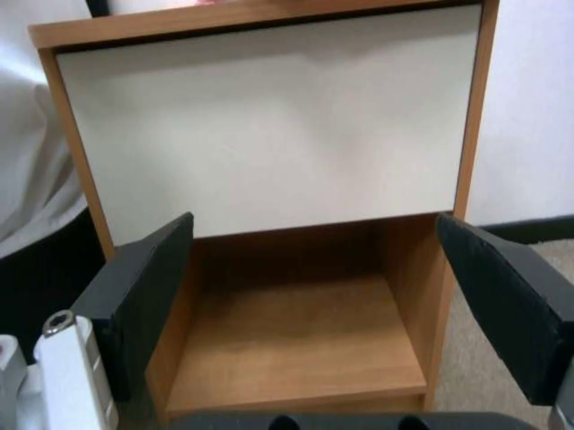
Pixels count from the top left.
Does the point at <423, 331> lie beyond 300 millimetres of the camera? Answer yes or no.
yes
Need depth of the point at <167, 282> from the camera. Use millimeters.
101
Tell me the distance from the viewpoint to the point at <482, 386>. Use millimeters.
482
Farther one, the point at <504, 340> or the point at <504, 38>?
point at <504, 38>
